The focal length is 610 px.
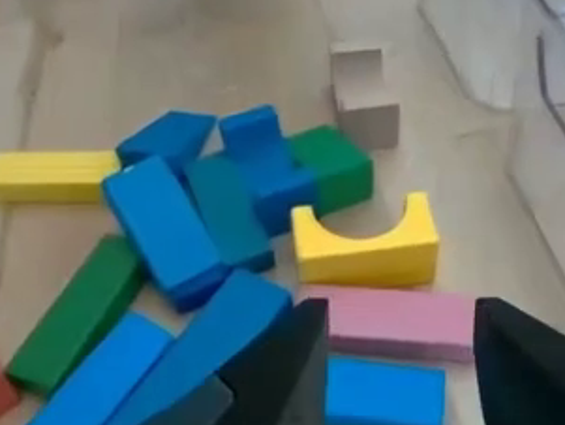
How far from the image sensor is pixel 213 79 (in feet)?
1.271

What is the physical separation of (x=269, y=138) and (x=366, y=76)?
72 mm

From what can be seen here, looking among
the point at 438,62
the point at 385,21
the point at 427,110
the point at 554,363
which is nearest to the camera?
the point at 554,363

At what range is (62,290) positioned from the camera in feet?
0.914

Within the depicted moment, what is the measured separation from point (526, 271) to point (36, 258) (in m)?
0.232

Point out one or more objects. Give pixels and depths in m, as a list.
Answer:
- yellow arch (363,249): 0.253 m

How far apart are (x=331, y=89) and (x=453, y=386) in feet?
0.651

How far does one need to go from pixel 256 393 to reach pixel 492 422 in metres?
0.043

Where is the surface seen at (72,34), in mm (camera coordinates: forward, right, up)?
(436, -143, 122)

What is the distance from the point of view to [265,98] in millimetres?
370

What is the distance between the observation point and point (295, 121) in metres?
0.353

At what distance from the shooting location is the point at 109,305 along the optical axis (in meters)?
0.271

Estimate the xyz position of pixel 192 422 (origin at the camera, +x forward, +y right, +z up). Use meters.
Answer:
(0.064, -0.009, -0.022)

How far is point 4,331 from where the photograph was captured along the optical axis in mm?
282

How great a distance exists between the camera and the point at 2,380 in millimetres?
245

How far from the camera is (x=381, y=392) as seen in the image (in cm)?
22.7

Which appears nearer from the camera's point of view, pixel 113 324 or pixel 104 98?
pixel 113 324

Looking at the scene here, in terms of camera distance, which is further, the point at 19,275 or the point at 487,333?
the point at 19,275
